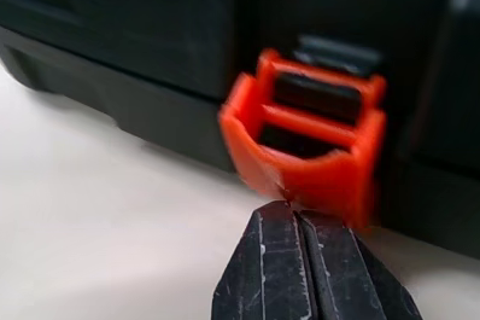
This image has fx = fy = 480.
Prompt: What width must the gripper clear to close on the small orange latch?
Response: 27 mm

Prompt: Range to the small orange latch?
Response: 80 mm

